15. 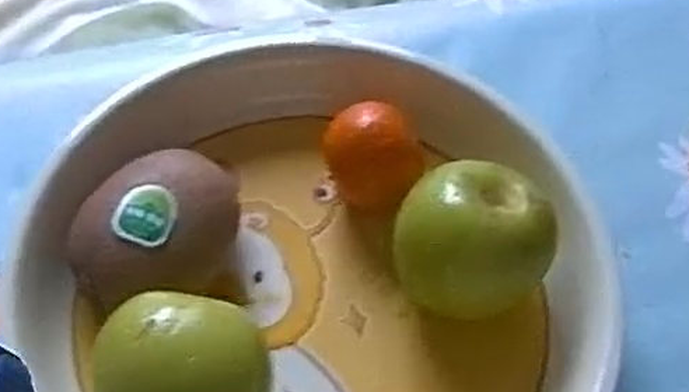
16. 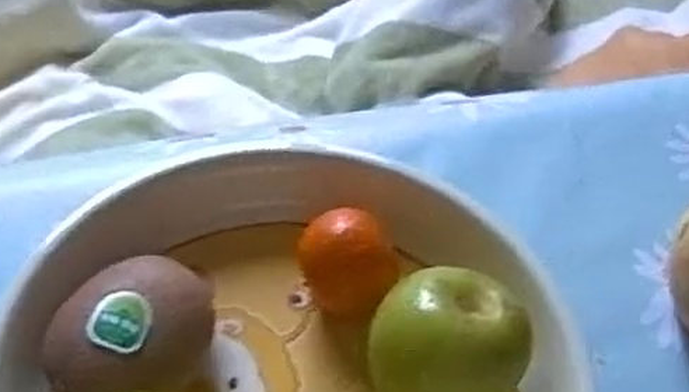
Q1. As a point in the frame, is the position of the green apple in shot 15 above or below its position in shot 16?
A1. above

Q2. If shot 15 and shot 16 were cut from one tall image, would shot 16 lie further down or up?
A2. up

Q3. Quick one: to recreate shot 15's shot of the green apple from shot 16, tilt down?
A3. yes

